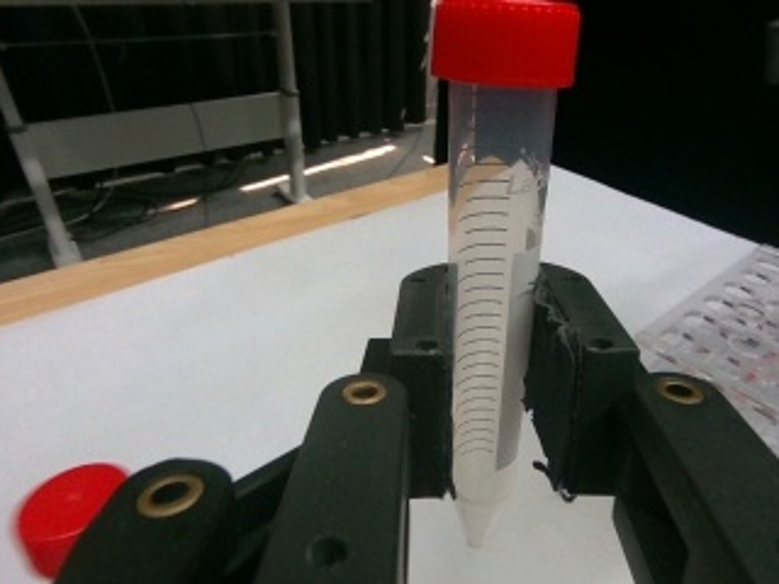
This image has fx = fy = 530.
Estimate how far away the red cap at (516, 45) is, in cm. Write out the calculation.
Physical size ~ 1.9 cm
Edges: (434, 45), (578, 45)
Size in pixels = 578 - 434 = 144 px
Distance = focal length * physical size / size in pixels = 530 * 1.9 / 144 = 7.0 cm
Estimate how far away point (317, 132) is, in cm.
235.1
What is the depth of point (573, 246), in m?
0.483
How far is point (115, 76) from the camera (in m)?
1.661
